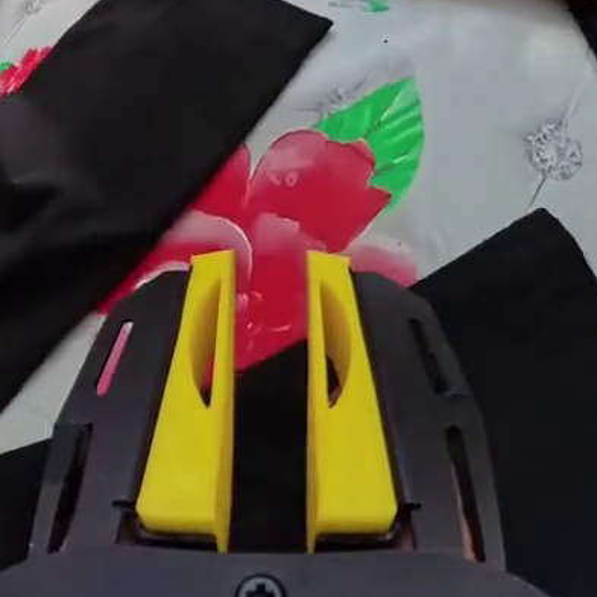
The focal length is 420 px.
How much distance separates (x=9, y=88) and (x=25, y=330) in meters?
0.281

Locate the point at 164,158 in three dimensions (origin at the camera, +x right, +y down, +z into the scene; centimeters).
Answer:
(-10.4, -10.9, 31.0)

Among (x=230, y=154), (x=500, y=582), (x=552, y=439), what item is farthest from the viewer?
(x=230, y=154)

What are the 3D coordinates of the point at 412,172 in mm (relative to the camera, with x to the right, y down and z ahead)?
(79, -84, 278)

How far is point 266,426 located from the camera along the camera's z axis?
0.261 meters

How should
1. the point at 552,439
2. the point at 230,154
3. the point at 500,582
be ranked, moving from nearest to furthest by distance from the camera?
the point at 500,582, the point at 552,439, the point at 230,154

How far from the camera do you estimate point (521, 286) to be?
0.813ft

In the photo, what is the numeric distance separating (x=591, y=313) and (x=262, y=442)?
22.5 cm

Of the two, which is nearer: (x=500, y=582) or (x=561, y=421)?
(x=500, y=582)

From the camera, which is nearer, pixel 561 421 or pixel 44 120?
pixel 561 421

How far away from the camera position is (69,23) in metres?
0.362

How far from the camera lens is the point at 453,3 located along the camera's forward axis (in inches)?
11.35

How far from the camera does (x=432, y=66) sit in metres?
0.285

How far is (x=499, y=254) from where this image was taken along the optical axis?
9.94 inches

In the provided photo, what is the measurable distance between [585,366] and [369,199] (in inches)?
7.01

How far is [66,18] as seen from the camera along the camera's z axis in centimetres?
36.4

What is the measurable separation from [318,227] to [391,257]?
0.053 meters

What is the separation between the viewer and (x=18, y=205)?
30.2cm

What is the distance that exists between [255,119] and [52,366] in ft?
0.844

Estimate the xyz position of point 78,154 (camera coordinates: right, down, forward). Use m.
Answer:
(-0.189, -0.124, 0.322)

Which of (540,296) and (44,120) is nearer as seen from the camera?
(540,296)

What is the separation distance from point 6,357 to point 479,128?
0.418 metres

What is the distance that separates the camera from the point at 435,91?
0.927ft
